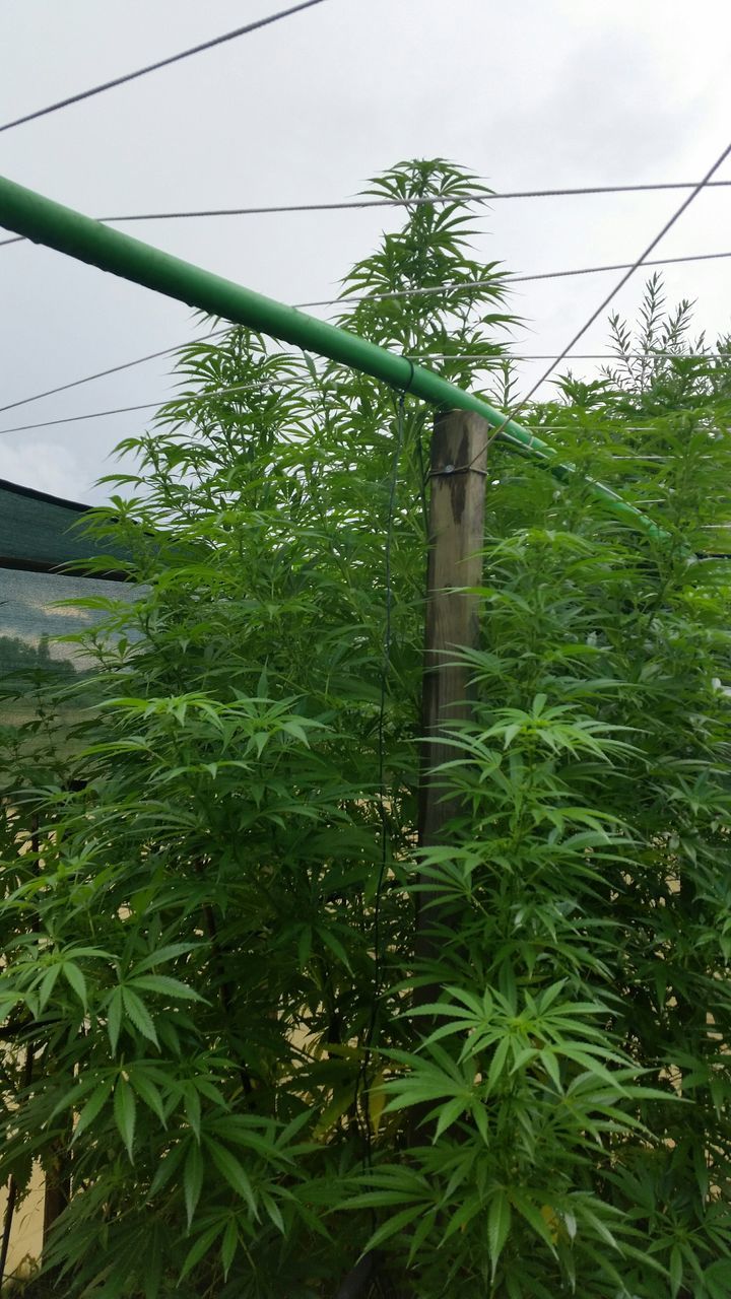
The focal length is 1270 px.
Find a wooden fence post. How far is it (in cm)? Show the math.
Position in the image: (448, 618)
Opposite edges: (421, 998), (463, 411)
Apparent size = √((463 - 421)² + (998 - 411)²) = 589 px
Actual size ≈ 129.3 cm
Distance = focal length · actual size / apparent size = 1270 · 129.3 / 589 = 278.8 cm
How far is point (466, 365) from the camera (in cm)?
319.1
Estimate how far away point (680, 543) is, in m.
2.847
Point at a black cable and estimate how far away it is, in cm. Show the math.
Position in the image: (384, 788)
Opposite edges: (369, 1167), (399, 398)
Apparent size = √((399 - 369)² + (1167 - 398)²) = 770 px
Actual size ≈ 165.9 cm
Distance = focal length · actual size / apparent size = 1270 · 165.9 / 770 = 273.6 cm
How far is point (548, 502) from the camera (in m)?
2.801
